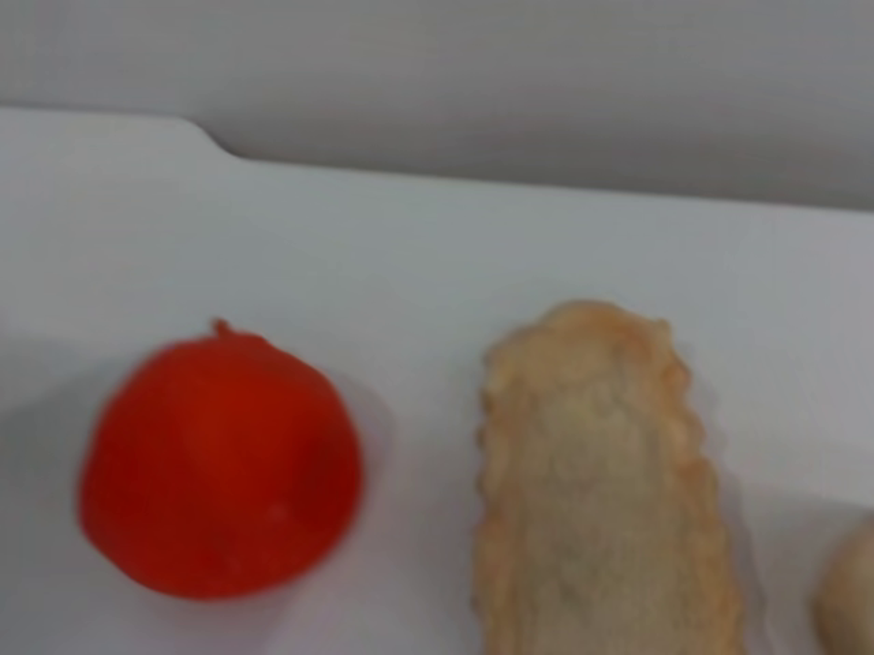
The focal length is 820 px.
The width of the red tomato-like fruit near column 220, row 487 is 0.085 m.
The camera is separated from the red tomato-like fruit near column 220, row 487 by 0.246 m.
